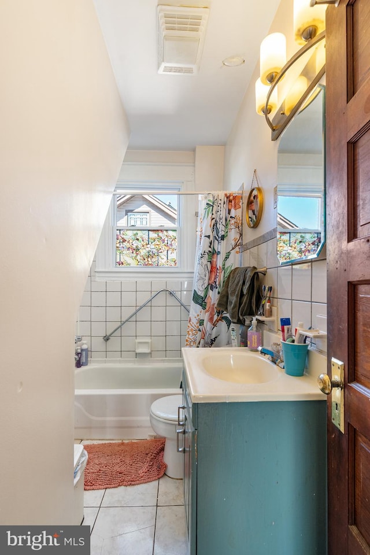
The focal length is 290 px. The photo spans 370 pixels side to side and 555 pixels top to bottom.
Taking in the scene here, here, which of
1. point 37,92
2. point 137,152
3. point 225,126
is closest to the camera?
point 37,92

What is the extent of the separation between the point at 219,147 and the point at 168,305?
1656mm

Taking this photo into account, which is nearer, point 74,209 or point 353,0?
point 353,0

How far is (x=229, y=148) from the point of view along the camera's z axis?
2.59m

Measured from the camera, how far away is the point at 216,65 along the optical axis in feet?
5.80

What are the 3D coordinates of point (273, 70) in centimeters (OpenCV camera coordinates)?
(38, -88, 122)

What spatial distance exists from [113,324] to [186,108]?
6.60 feet

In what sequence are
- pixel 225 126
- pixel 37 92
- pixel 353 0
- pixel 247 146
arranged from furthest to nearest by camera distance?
1. pixel 225 126
2. pixel 247 146
3. pixel 37 92
4. pixel 353 0

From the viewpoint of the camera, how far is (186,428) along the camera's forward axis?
45.5 inches

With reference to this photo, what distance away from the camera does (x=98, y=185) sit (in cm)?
155

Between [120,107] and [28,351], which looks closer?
[28,351]

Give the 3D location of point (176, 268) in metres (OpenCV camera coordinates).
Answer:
(-0.09, -0.09, 2.97)

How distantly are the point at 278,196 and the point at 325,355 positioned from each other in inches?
29.9

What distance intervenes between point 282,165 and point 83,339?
2375 mm

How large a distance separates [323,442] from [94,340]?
7.67 ft

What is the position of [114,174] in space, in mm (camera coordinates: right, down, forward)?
(-481, -707, 1966)

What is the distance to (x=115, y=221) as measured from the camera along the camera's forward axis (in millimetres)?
2990

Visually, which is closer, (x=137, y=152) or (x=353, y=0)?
(x=353, y=0)

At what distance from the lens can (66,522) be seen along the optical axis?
1112mm

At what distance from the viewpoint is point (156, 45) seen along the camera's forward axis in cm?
163

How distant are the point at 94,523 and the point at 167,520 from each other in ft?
1.20

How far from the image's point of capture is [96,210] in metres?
1.53

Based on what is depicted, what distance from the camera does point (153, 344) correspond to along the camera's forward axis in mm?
2846
